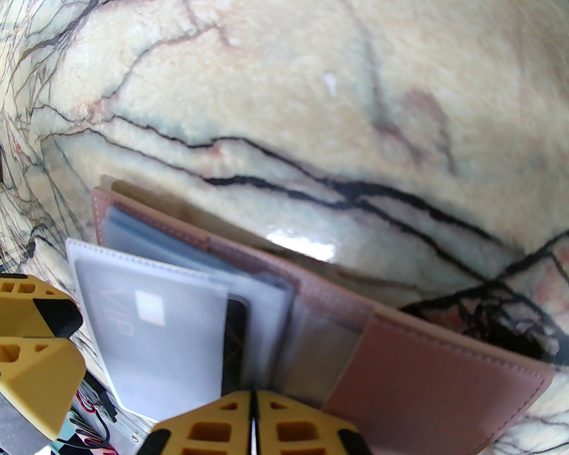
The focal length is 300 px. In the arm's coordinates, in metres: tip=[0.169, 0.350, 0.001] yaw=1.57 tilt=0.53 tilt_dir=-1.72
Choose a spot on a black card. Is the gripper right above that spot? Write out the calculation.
Black card: pixel (236, 337)
Where the gripper would land: (264, 377)
Gap right in the picture ≈ -0.003 m
Gap up in the picture ≈ 0.025 m
Picture right, in the arm's axes = (cos(yaw), sin(yaw)) = (cos(1.57), sin(1.57)) = (0.001, 1.000)
Picture up, in the arm's axes = (-sin(yaw), cos(yaw)) = (-1.000, 0.001)
Move = gap right × picture right + gap up × picture up = -0.003 × (0.001, 1.000) + 0.025 × (-1.000, 0.001) = (-0.025, -0.003) m
Goal = tip + move = (0.169, 0.350) + (-0.025, -0.003) = (0.144, 0.347) m
Length of the move = √((-0.025)² + (-0.003)²) = 0.025 m
Lined up (within 0.02 m)? 0.025 ≥ 0.02, so no
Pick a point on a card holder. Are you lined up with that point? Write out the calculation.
Card holder: pixel (444, 378)
Where the gripper would land: (264, 377)
Gap right in the picture ≈ 0.050 m
Gap up in the picture ≈ 0.031 m
Picture right, in the arm's axes = (cos(yaw), sin(yaw)) = (cos(1.57), sin(1.57)) = (0.001, 1.000)
Picture up, in the arm's axes = (-sin(yaw), cos(yaw)) = (-1.000, 0.001)
Move = gap right × picture right + gap up × picture up = 0.050 × (0.001, 1.000) + 0.031 × (-1.000, 0.001) = (-0.031, 0.050) m
Goal = tip + move = (0.169, 0.350) + (-0.031, 0.050) = (0.138, 0.400) m
Length of the move = √((-0.031)² + 0.050²) = 0.059 m
Lined up (within 0.02 m)? 0.059 ≥ 0.02, so no
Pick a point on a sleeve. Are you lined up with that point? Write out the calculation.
Sleeve: pixel (262, 306)
Where the gripper would land: (264, 377)
Gap right in the picture ≈ 0.003 m
Gap up in the picture ≈ 0.037 m
Picture right, in the arm's axes = (cos(yaw), sin(yaw)) = (cos(1.57), sin(1.57)) = (0.001, 1.000)
Picture up, in the arm's axes = (-sin(yaw), cos(yaw)) = (-1.000, 0.001)
Move = gap right × picture right + gap up × picture up = 0.003 × (0.001, 1.000) + 0.037 × (-1.000, 0.001) = (-0.037, 0.003) m
Goal = tip + move = (0.169, 0.350) + (-0.037, 0.003) = (0.132, 0.353) m
Length of the move = √((-0.037)² + 0.003²) = 0.037 m
Lined up (within 0.02 m)? 0.037 ≥ 0.02, so no
